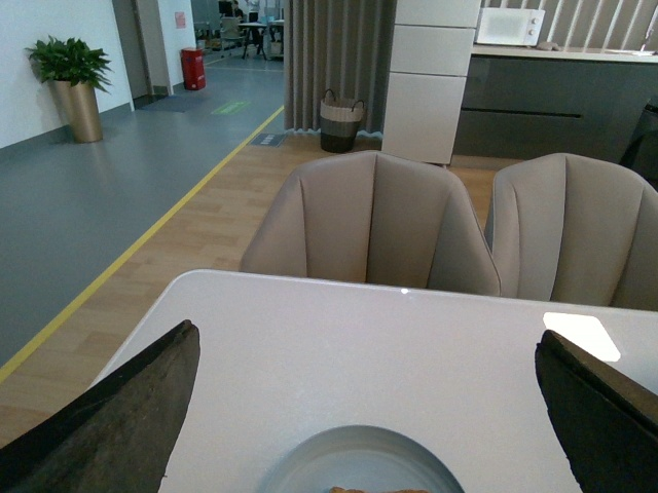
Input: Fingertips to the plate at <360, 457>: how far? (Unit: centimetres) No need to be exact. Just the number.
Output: 39
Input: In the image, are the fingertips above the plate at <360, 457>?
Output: yes
